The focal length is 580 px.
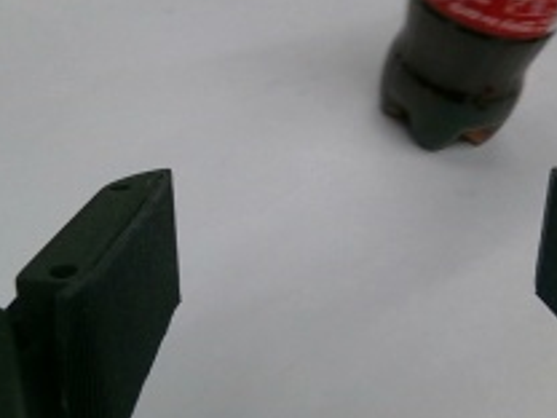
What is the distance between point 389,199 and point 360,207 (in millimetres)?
14

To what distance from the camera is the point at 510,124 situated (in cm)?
28.2

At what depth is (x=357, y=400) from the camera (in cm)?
18.7

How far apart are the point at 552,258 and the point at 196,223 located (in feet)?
0.485

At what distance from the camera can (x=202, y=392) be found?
0.183m

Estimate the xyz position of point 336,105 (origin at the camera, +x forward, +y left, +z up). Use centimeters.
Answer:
(27.4, -2.8, 4.9)

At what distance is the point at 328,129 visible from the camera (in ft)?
0.863

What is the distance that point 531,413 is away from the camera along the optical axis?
0.626 feet

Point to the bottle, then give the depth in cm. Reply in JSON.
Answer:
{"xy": [483, 30], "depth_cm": 21.6}

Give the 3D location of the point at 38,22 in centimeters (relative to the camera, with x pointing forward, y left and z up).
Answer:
(28.2, 11.3, 8.8)

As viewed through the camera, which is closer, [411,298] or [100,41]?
[411,298]

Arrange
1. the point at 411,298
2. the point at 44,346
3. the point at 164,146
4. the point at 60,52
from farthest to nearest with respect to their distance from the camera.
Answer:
the point at 60,52 > the point at 164,146 > the point at 411,298 > the point at 44,346

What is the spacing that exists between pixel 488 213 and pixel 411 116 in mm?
56

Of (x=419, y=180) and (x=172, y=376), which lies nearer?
(x=172, y=376)

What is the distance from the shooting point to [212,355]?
19.1 cm

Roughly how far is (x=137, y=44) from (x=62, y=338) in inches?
9.18

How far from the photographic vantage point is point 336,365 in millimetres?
194

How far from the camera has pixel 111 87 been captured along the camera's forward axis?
0.859ft
